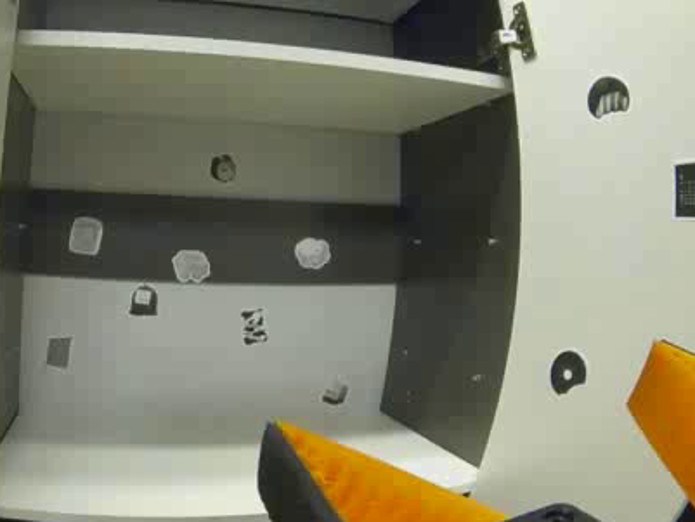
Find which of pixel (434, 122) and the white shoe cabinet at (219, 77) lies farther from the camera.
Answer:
Pixel (434, 122)
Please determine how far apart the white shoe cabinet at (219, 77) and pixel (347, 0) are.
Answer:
10.7 in
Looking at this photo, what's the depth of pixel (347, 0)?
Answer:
23.9 in
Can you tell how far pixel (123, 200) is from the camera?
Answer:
21.7 in
